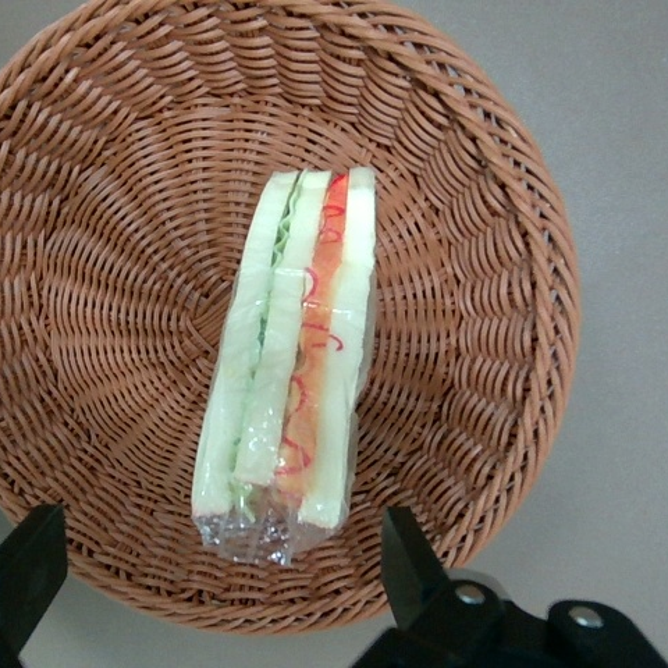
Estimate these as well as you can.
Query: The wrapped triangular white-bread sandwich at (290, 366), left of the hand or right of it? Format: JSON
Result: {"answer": "right"}
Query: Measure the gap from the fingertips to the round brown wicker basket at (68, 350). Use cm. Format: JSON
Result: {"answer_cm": 17.0}
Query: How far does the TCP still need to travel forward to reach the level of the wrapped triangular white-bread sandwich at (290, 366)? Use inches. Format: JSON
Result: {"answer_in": 0.9}
